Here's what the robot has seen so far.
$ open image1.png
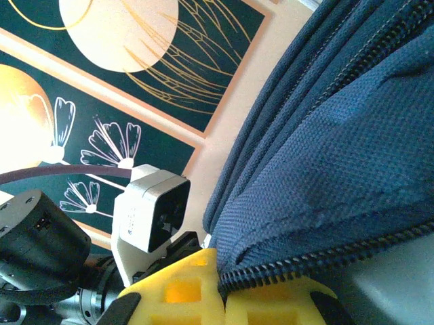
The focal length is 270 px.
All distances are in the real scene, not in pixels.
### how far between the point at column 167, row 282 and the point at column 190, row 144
My estimate is 59.9 centimeters.

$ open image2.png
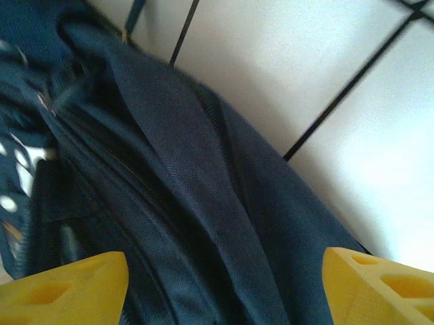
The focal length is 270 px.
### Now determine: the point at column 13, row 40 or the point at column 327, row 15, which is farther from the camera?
That would be the point at column 13, row 40.

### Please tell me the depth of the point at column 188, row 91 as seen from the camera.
Estimated at 14.0 centimeters.

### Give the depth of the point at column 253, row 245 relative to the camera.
About 12.4 centimeters.

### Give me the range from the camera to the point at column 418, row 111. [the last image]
Maybe 11.7 centimeters.

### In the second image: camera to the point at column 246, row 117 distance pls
About 16.4 centimeters from the camera.

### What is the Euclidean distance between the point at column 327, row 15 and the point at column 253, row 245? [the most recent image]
About 11.2 centimeters, straight-line.

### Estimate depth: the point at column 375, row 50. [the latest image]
Roughly 11.8 centimeters.

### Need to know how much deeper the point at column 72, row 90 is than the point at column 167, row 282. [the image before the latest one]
53.4 centimeters more distance.

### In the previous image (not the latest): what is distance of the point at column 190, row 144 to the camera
Looks like 66.2 centimeters.

